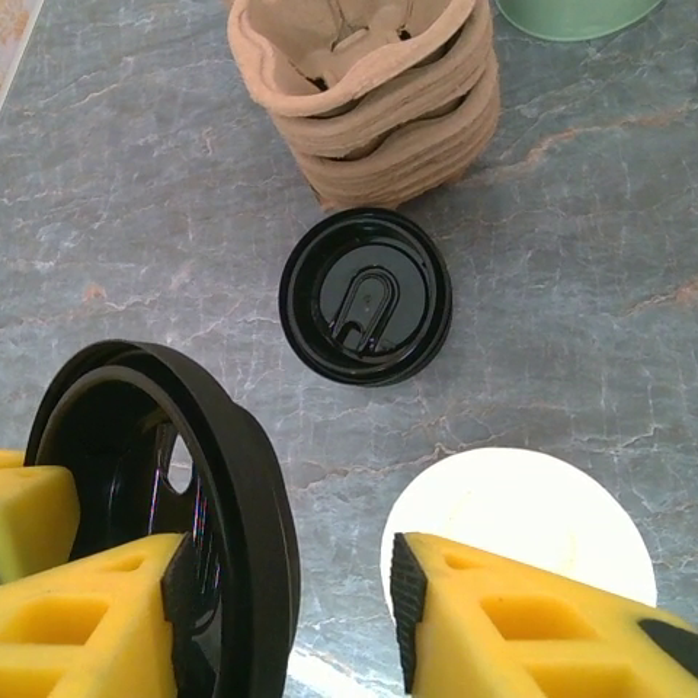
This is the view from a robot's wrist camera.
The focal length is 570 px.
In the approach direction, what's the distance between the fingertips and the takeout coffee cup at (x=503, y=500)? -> Estimated 8.8 centimeters.
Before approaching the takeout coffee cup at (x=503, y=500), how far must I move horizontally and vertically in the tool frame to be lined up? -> It's 7.5 centimeters to the right and 6.5 centimeters down in the gripper's frame.
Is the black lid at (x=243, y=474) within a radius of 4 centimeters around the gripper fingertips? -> Yep
